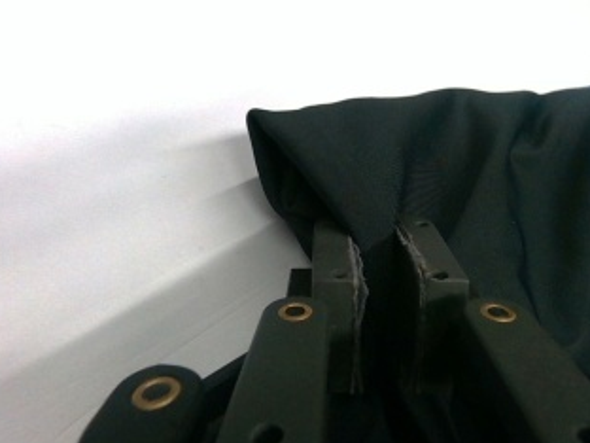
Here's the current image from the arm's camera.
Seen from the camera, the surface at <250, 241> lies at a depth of 119 millimeters.
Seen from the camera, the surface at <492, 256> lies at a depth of 132 millimeters.
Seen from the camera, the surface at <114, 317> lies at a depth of 99 millimeters.
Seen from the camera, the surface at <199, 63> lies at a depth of 142 millimeters.
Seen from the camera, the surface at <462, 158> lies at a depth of 149 millimeters.
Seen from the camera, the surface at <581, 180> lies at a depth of 157 millimeters.
